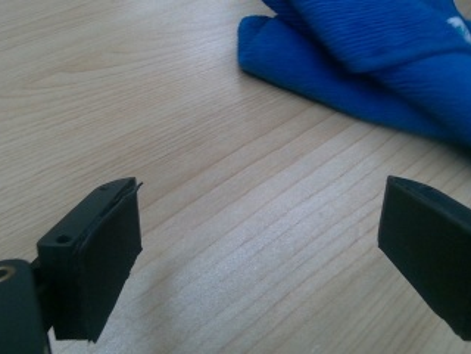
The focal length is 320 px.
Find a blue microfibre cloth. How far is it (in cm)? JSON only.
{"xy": [283, 58], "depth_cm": 16.5}
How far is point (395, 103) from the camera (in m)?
0.153
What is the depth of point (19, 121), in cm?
16.1
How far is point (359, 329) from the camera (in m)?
0.114
